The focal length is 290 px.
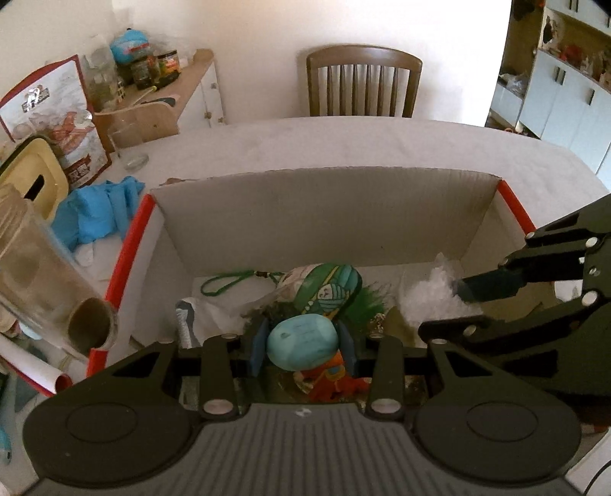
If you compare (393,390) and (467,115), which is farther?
(467,115)

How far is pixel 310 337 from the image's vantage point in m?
0.128

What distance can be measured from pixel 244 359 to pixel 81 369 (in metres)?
0.231

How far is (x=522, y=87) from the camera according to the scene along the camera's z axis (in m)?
1.721

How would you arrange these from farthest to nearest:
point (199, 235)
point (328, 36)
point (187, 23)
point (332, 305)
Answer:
point (328, 36), point (187, 23), point (199, 235), point (332, 305)

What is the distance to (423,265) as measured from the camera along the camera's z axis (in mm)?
261

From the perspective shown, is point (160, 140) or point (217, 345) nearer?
point (217, 345)

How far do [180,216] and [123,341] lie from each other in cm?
10.5

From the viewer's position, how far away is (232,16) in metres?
0.730

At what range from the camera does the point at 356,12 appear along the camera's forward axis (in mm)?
772

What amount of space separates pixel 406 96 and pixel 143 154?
3.278 feet

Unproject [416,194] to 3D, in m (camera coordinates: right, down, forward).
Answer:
(0.084, -0.046, 0.198)

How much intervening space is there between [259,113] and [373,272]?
1038 millimetres

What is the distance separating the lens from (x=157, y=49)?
0.659m

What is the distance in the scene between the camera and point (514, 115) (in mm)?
1964

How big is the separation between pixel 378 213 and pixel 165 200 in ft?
0.521

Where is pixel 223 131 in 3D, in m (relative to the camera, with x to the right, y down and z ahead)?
(-0.137, -0.213, 0.443)

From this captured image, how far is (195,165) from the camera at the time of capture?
38.2 cm

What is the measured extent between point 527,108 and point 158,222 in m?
2.979

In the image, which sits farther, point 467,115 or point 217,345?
point 467,115

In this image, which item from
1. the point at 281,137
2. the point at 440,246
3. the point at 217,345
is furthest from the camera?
the point at 281,137

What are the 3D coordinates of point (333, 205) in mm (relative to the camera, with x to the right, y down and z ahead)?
(22, -37, 206)

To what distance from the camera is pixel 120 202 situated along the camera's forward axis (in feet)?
0.992
